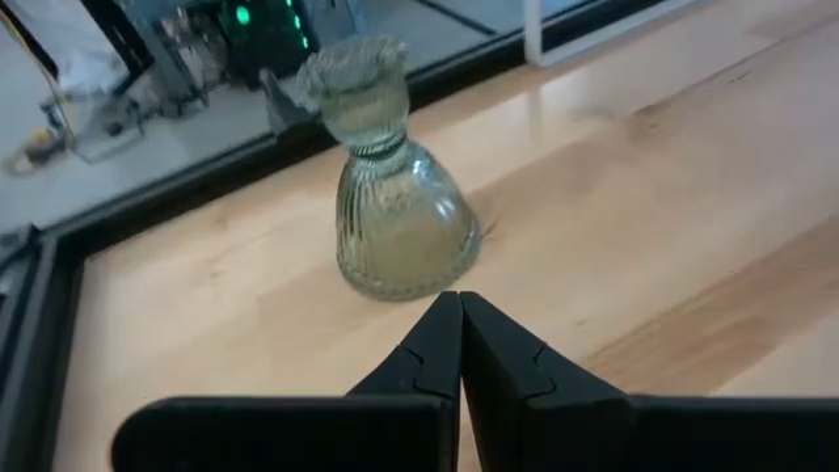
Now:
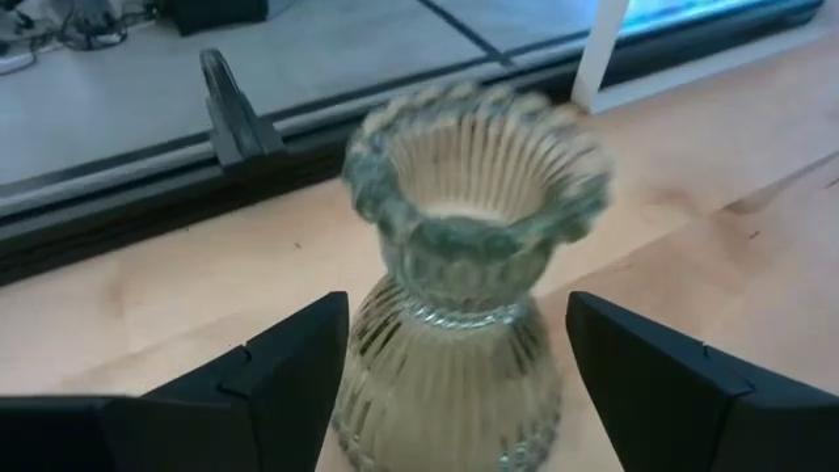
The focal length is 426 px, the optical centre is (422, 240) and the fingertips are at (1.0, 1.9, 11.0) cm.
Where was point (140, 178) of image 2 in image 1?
[223, 154]
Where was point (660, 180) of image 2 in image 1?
[588, 103]
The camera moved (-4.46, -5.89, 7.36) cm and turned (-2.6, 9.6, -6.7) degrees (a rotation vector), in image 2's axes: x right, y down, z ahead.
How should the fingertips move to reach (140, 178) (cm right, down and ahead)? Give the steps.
In image 1: (223, 154)
Lens distortion: small
Without the rotation = (223, 154) rotated by (2.6, -9.6, 6.7) degrees = (139, 94)
Disparity in y = 94 − 178 = -84 px
Pixels from centre = 94 − 240 = -146 px
Depth = (focal length × move down − pixels from centre × move ahead) ÷ disparity = (426 × (-5.89) − (-146) × 7.36) ÷ (-84) = (-2509.14 − (-1074.56)) ÷ (-84) = -1434.58 ÷ (-84) = 17.1 cm
Right of the camera = (x − centre x) × depth ÷ focal length = (140 − 422) × 17.1 ÷ 426 = -11.3 cm
Down from the camera = (y − centre y) × depth ÷ focal length = (178 − 240) × 17.1 ÷ 426 = -2.5 cm
Offset = (right, down, depth) − fingertips = (-11.3, -2.5, 17.1) − (1.0, 1.9, 11.0) = (-12.3, -4.4, 6.1) cm
Between the fingers? no
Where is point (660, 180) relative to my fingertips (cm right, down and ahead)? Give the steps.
In image 1: (588, 103)
Lens distortion: small
Without the rotation = (588, 103) rotated by (2.6, -9.6, 6.7) degrees = (527, 105)
Disparity in x = 527 − 660 = -133 px
Pixels from centre = 527 − 422 = 105 px
Depth = (focal length × move right − pixels from centre × move ahead) ÷ disparity = (426 × (-4.46) − 105 × 7.36) ÷ (-133) = (-1899.96 − 772.8) ÷ (-133) = -2672.76 ÷ (-133) = 20.1 cm
Right of the camera = (x − centre x) × depth ÷ focal length = (660 − 422) × 20.1 ÷ 426 = 11.2 cm
Down from the camera = (y − centre y) × depth ÷ focal length = (180 − 240) × 20.1 ÷ 426 = -2.8 cm
Offset = (right, down, depth) − fingertips = (11.2, -2.8, 20.1) − (1.0, 1.9, 11.0) = (10.2, -4.7, 9.1) cm
Between the fingers? no
